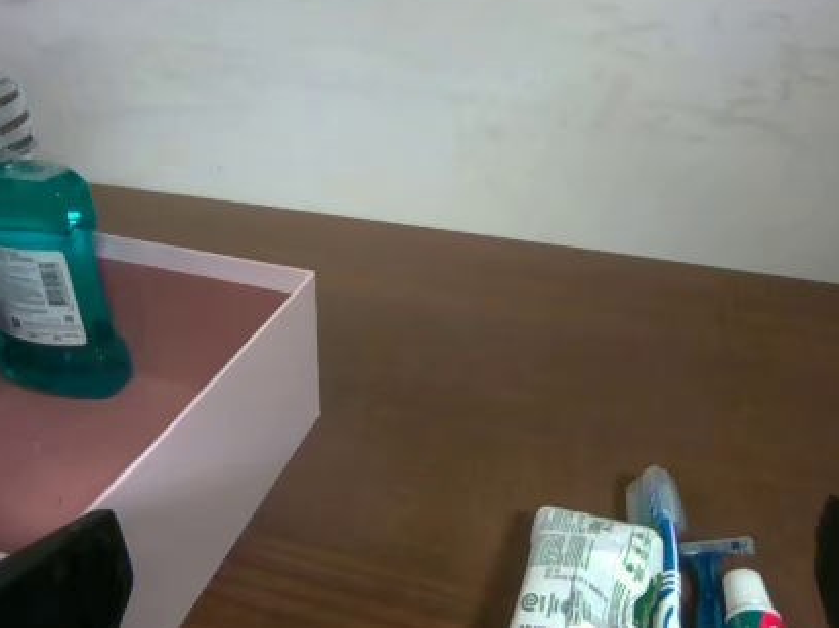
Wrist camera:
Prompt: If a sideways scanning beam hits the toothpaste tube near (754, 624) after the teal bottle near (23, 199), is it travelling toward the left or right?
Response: right

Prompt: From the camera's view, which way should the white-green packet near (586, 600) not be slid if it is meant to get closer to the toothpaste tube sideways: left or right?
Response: left

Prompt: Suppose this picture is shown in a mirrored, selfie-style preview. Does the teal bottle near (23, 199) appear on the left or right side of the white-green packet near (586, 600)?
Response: right

